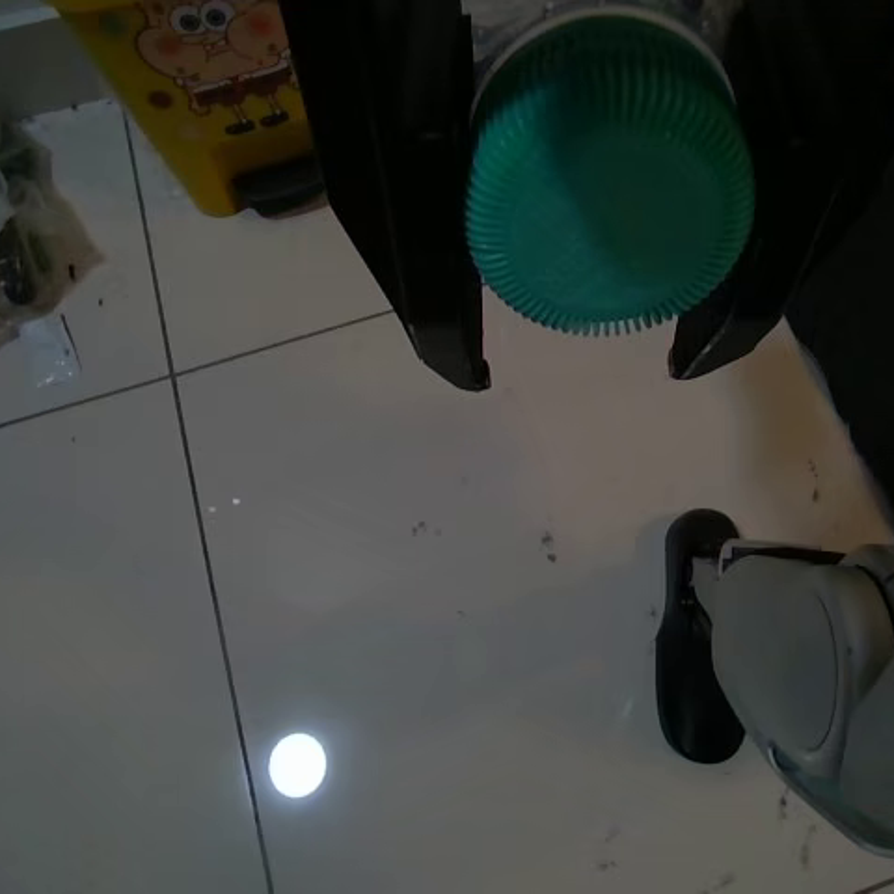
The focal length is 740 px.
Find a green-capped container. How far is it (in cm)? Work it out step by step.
Location: (611, 177)
Edge pixels: (470, 167), (753, 167)
Size in pixels = 753 − 470 = 283 px
True size ≈ 2.6 cm
Depth = focal length × true size / size in pixels = 740 × 2.6 / 283 = 6.8 cm
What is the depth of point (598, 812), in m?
0.570
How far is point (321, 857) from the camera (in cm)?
55.9
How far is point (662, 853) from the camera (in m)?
0.562
